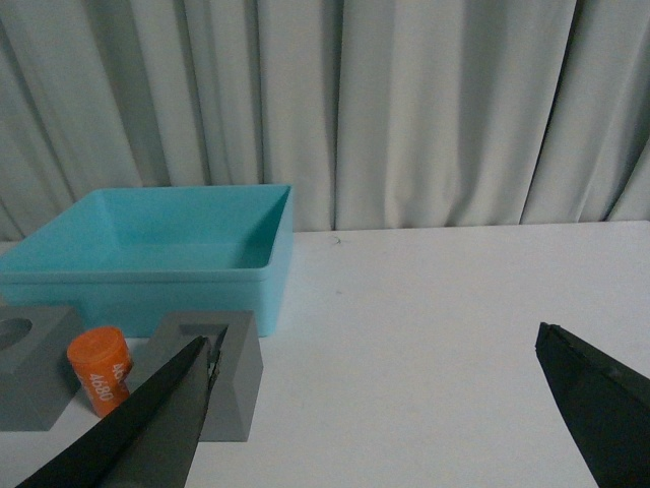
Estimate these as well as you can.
<question>Give the along-axis distance from the fingertip plane to the gray cube seen at (39,383).</question>
<answer>Approximately 18.2 centimeters.</answer>
<question>How much should the end effector move right or left, up or down, and forward or back to get to the orange cylinder?</question>
<answer>21.0 centimeters to the left, 18.9 centimeters down, 18.3 centimeters forward.</answer>
<question>how far to strafe and how far to raise or lower to aim at the gray cube seen at (39,383)</question>
<answer>27.5 centimeters to the left, 22.5 centimeters down.</answer>
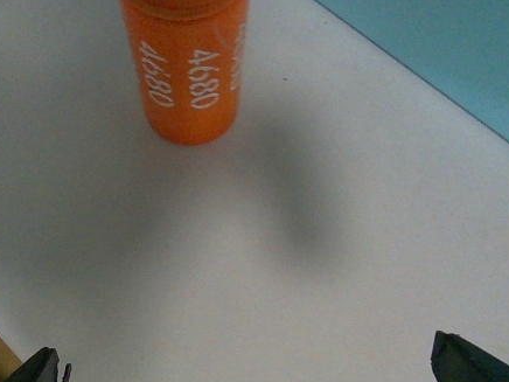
<question>Give the along-axis distance from the fingertip plane to the orange cylinder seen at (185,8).</question>
<answer>Approximately 9.4 centimeters.</answer>
<question>how far to strafe and how far to raise or lower to aim at the orange cylinder</question>
<answer>1.0 centimeters to the left, 6.2 centimeters up.</answer>
